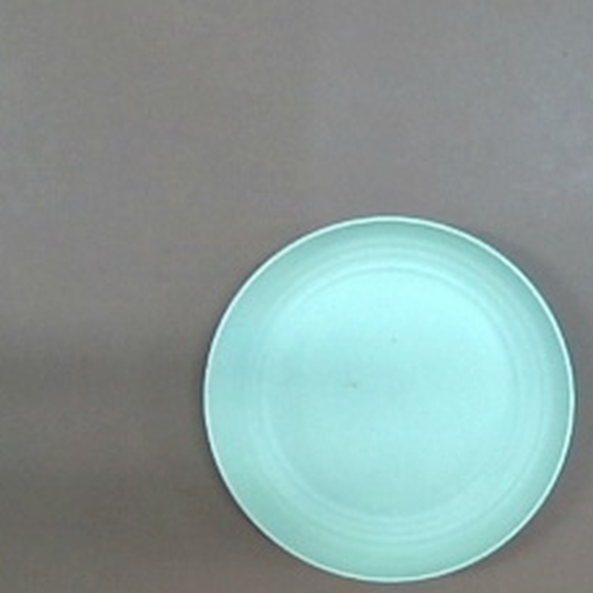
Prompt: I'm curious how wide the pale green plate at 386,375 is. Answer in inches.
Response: 9 inches

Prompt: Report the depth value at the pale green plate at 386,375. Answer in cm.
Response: 62 centimetres

